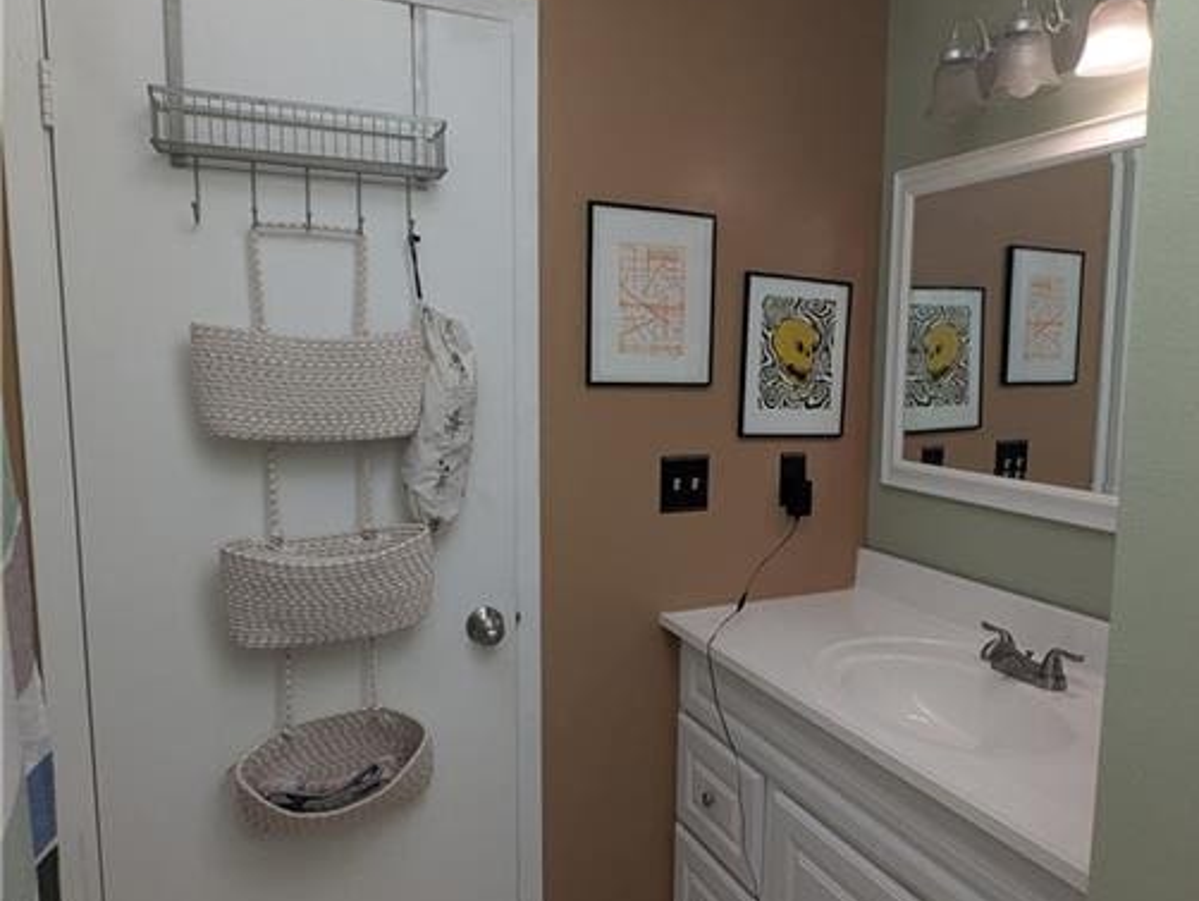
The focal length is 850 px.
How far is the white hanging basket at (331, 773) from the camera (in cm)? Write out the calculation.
Edges: (234, 790), (431, 745)
Physical size ~ 37.8 cm
Apparent size = sqrt((431 - 234)**2 + (790 - 745)**2) = 202 px
Distance = focal length * physical size / apparent size = 850 * 37.8 / 202 = 159.1 cm
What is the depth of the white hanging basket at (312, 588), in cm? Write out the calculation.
Edges: (218, 600), (434, 580)
Physical size ~ 37.1 cm
Apparent size = sqrt((434 - 218)**2 + (600 - 580)**2) = 217 px
Distance = focal length * physical size / apparent size = 850 * 37.1 / 217 = 145.3 cm
